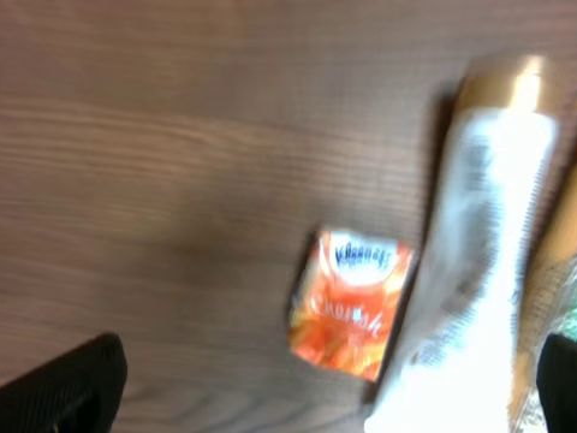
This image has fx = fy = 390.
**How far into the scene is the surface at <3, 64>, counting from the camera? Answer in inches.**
Its depth is about 9.2 inches.

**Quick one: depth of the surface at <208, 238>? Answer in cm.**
The depth is 23.1 centimeters.

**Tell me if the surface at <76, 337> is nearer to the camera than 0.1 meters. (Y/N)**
N

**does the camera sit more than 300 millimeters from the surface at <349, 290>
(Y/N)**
N

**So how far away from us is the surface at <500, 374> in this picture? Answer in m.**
That's 0.174 meters.

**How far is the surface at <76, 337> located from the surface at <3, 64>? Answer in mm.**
It comes to 161 millimeters.

